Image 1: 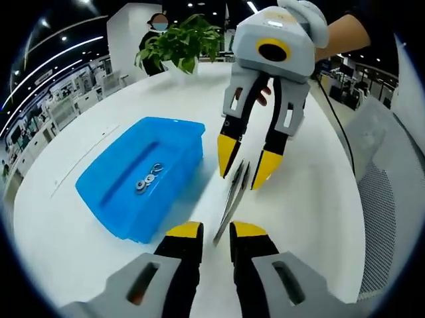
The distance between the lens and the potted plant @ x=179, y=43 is 391 mm.
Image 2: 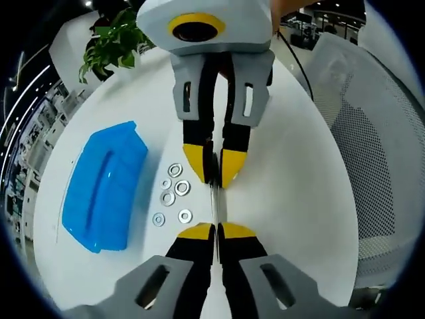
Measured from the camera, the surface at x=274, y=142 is 170 mm away.
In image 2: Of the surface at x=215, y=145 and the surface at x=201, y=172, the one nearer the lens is the surface at x=201, y=172.
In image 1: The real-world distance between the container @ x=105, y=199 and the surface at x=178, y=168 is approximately 129 mm.
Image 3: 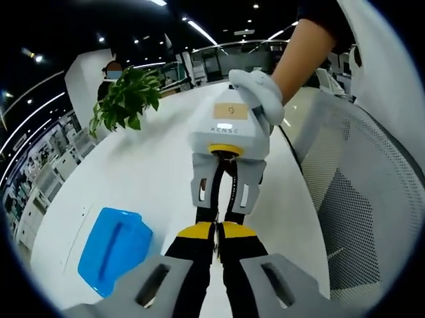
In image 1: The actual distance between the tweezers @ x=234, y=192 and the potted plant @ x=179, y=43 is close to 562 mm.
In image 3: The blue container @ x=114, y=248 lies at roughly 182 mm from the camera.
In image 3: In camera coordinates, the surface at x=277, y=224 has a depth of 186 mm.
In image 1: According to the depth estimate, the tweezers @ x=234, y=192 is 170 mm from the camera.
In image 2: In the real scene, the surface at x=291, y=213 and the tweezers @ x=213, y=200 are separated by 82 mm, point to point.
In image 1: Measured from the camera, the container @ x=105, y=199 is 152 mm away.
